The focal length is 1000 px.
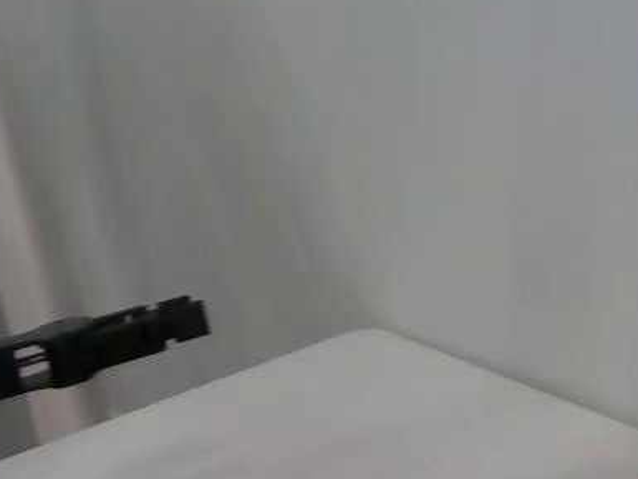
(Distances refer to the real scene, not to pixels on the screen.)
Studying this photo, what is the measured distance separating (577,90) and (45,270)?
3.969 feet

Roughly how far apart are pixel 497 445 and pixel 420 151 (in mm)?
256

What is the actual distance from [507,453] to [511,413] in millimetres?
59

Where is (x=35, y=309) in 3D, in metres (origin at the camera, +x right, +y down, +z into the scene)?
(-0.470, 0.117, 1.734)

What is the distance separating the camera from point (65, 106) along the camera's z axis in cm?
143.1

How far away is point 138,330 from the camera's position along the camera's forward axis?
48.0 cm

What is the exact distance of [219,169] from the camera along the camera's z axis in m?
1.104

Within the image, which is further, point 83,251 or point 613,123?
point 83,251

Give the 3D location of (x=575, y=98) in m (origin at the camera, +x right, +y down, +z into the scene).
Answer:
(0.169, -0.093, 0.651)

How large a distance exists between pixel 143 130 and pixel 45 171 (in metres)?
0.382

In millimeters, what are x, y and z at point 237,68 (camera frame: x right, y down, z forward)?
(-80, -171, 1017)

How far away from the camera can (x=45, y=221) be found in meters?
1.622

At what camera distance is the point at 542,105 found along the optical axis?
0.678 metres

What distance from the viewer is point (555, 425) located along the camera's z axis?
2.235ft

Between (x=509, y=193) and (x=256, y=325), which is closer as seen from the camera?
(x=509, y=193)

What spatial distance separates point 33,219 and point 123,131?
1.466 ft

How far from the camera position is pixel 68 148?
1.459m

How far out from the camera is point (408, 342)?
2.841 feet

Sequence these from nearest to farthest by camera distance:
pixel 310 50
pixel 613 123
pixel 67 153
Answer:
pixel 613 123
pixel 310 50
pixel 67 153

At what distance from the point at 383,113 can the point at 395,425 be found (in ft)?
0.872

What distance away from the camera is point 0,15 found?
1555mm

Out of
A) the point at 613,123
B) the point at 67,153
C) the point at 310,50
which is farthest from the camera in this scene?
the point at 67,153

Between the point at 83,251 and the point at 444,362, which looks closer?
the point at 444,362
